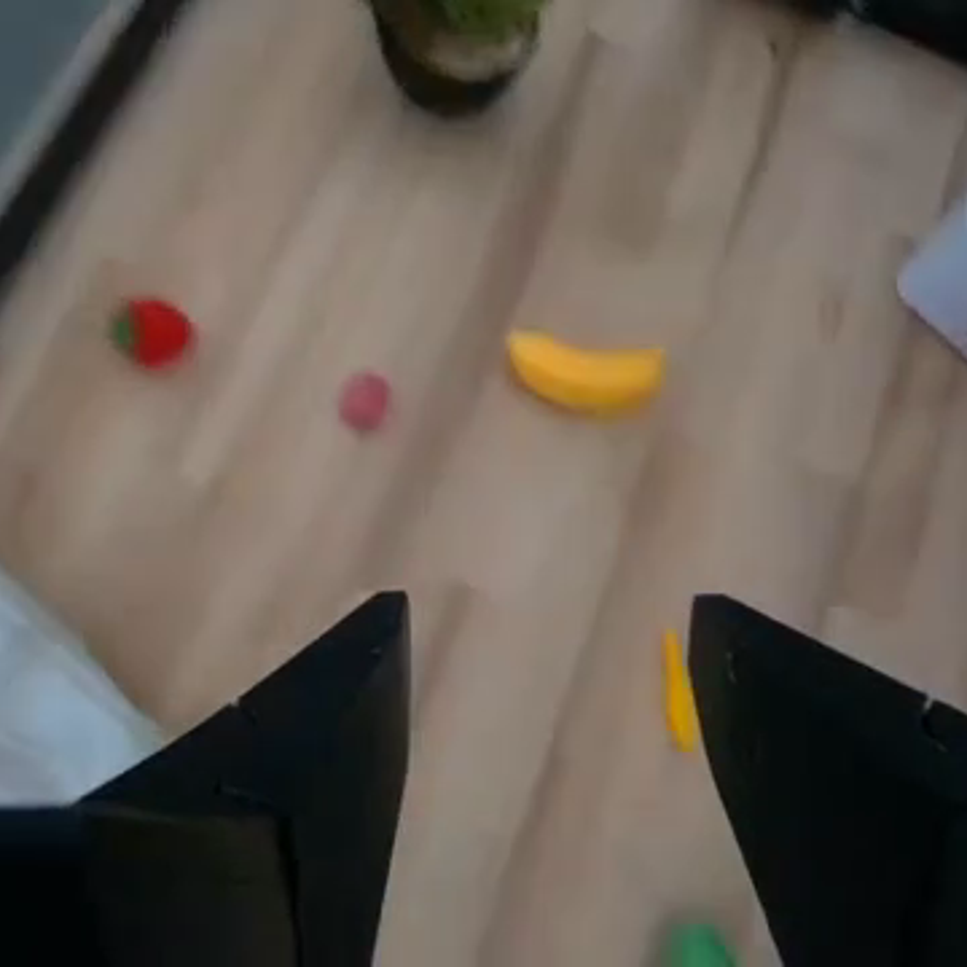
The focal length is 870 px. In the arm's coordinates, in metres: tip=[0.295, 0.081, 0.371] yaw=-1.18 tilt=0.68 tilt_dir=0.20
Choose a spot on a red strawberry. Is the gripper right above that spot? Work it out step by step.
Red strawberry: pixel (154, 326)
Spot straight below the gripper: (390, 747)
Gap right in the image ≈ -0.138 m
Gap up in the image ≈ 0.219 m
Image right, in the arm's axes = (cos(yaw), sin(yaw)) = (cos(-1.18), sin(-1.18)) = (0.381, -0.925)
Image up, in the arm's axes = (-sin(yaw), cos(yaw)) = (0.925, 0.381)
Move = gap right * image right + gap up * image up = -0.138 * (0.381, -0.925) + 0.219 * (0.925, 0.381) = (0.150, 0.211) m
New position = tip + move = (0.295, 0.081) + (0.150, 0.211) = (0.445, 0.292) m
Length of the move = sqrt(0.150^2 + 0.211^2) = 0.259 m
Lined up (within 0.02 m)? 0.259 >= 0.02, so no
